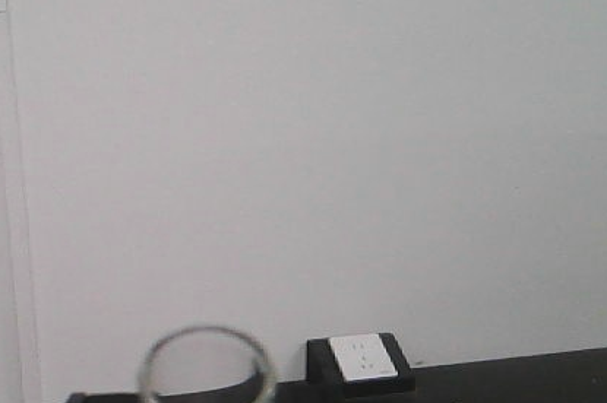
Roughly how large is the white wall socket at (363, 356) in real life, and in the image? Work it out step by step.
Real size: about 8.2 cm
Opposite edges: (337, 360), (388, 354)
Apparent size = sqrt((388 - 337)^2 + (360 - 354)^2) = 51 px
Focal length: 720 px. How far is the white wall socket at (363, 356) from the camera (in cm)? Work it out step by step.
Distance from the camera = focal length * real size / apparent size = 720 * 8.2 / 51 = 115.8 cm
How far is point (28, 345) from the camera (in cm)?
104.0
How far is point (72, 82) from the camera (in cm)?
98.1
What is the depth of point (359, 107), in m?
1.079
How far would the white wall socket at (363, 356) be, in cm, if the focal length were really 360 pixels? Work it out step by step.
Distance from the camera = focal length * real size / apparent size = 360 * 8.2 / 51 = 57.9 cm
